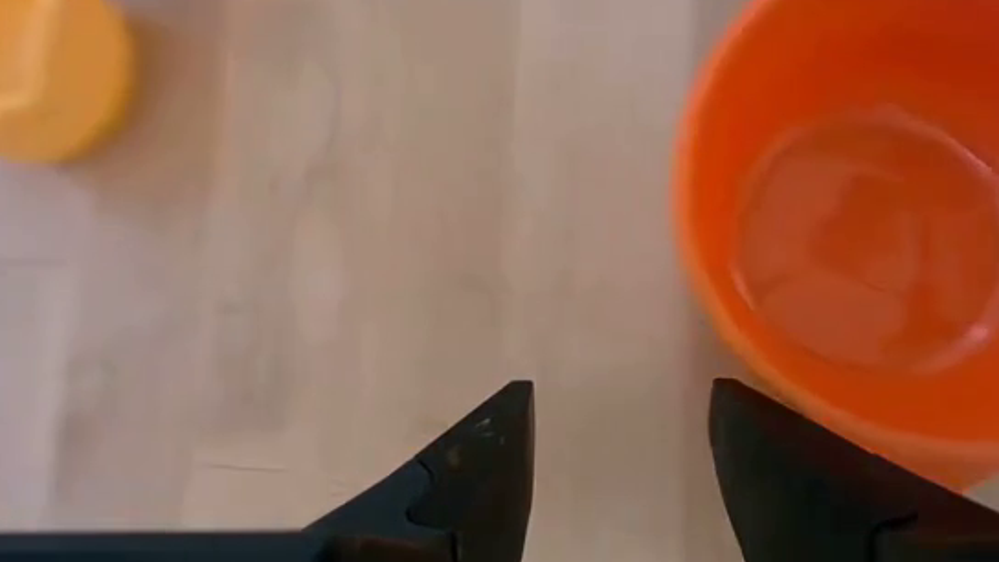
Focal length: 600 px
**Question:** How far do you have to raise or lower the gripper, in its own frame, to point straight at the orange cup located at (897, 236)?
**Answer:** Up: 1.0 inches

**Question:** Give the straight-line distance between the yellow cup located at (43, 68) and the tool tip.
**Answer:** 7.0 inches

**Question:** How far is the orange cup located at (897, 236) laterally from where the fingertips are?
**Answer:** Right: 2.5 inches

